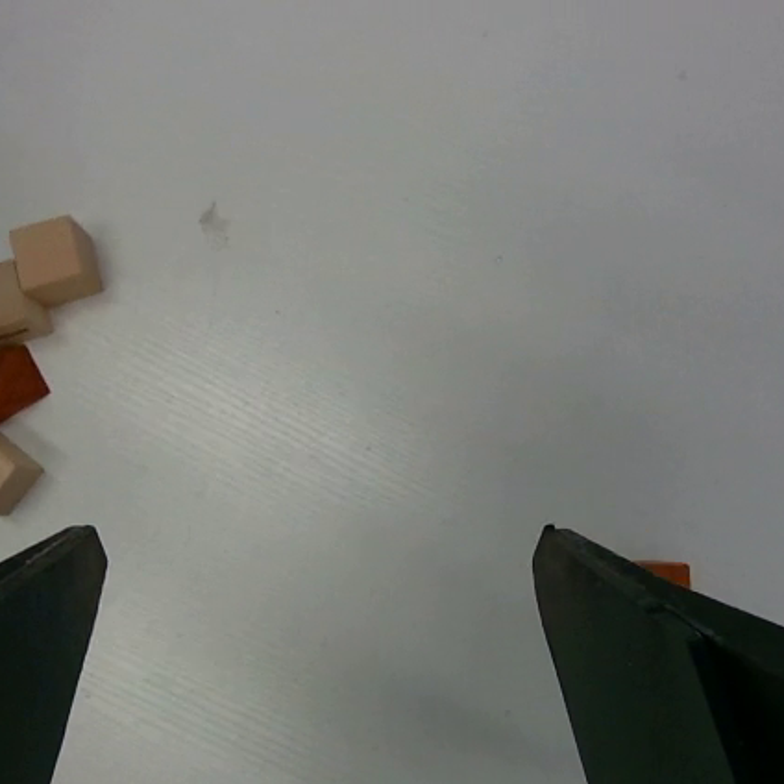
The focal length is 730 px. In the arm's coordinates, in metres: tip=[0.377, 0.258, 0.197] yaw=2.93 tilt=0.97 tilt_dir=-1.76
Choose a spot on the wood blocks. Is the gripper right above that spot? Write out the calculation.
Wood blocks: at (8, 387)
Where the gripper would land: (334, 531)
Offset right in the image ≈ -0.154 m
Offset up in the image ≈ 0.068 m
Image right, in the arm's axes = (cos(yaw), sin(yaw)) = (cos(2.93), sin(2.93)) = (-0.978, 0.210)
Image up, in the arm's axes = (-sin(yaw), cos(yaw)) = (-0.210, -0.978)
Move = offset right × image right + offset up × image up = -0.154 × (-0.978, 0.210) + 0.068 × (-0.210, -0.978) = (0.136, -0.099) m
New position = tip + move = (0.377, 0.258) + (0.136, -0.099) = (0.513, 0.159) m
Length of the move = √(0.136² + (-0.099)²) = 0.168 m
Lined up (within 0.02 m)? 0.168 ≥ 0.02, so no
